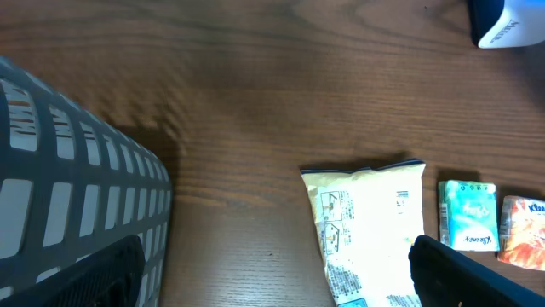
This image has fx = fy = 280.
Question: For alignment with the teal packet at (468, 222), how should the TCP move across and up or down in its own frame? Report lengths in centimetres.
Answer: Right: 20.7 cm / down: 12.1 cm.

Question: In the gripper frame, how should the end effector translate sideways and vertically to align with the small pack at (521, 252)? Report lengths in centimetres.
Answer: Right: 26.3 cm / down: 15.0 cm.

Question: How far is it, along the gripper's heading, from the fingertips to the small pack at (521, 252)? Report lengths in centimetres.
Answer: 14.6 cm.

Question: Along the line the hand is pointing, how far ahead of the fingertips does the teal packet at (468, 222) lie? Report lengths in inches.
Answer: 6.3 in.

